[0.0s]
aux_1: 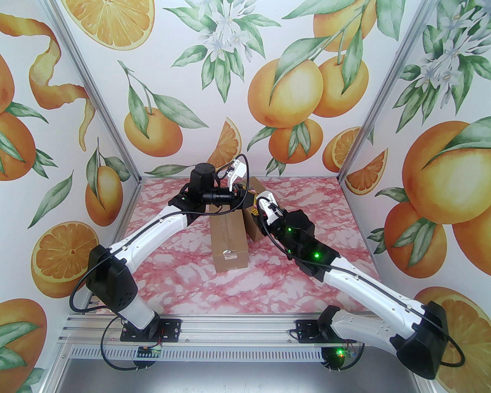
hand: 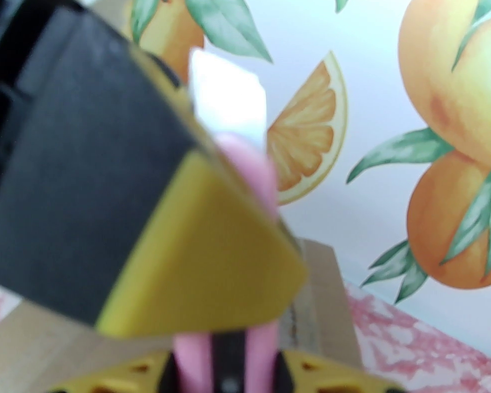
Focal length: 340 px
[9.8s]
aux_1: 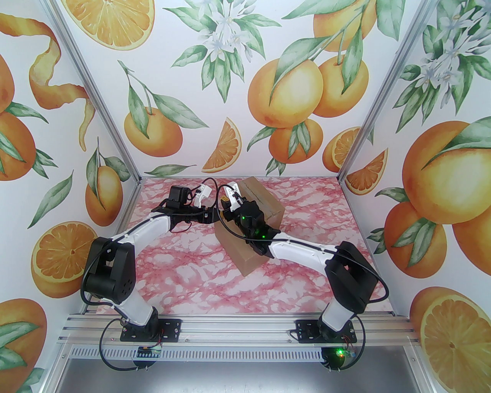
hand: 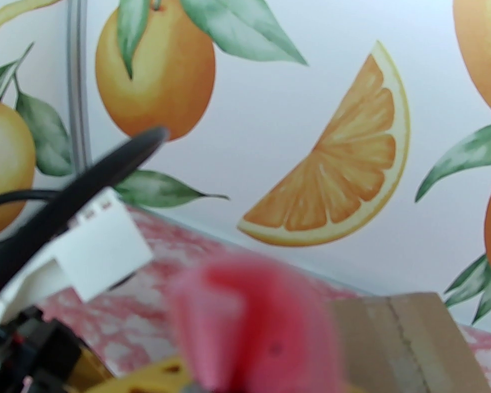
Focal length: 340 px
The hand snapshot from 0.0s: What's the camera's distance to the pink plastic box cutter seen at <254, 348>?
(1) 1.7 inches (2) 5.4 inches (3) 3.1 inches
3
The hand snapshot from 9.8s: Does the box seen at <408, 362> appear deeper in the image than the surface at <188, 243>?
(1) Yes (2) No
2
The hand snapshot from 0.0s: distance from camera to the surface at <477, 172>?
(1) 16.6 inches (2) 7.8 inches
1
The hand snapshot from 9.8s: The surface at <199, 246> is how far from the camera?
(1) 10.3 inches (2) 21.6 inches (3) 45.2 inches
2
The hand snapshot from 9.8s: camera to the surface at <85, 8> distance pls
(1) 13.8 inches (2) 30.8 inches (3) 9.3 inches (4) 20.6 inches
4
